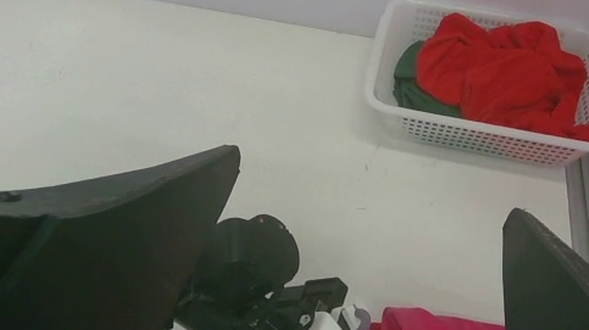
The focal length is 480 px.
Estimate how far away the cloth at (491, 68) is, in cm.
76.0
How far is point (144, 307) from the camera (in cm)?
10.2
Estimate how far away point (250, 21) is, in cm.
91.0
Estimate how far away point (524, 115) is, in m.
0.68
